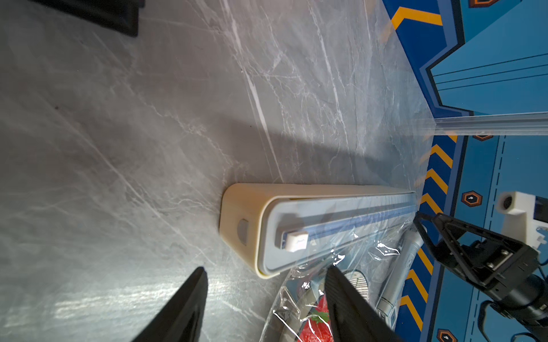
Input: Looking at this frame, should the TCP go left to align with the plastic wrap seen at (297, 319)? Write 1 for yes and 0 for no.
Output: 0
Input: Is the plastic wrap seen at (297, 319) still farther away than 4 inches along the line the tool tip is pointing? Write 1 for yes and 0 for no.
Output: 0
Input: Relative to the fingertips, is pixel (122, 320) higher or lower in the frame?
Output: lower
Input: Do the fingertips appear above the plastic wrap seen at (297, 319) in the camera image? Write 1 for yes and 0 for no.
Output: 1
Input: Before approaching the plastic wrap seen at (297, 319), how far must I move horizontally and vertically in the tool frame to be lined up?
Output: right: 1.2 inches, down: 5.2 inches
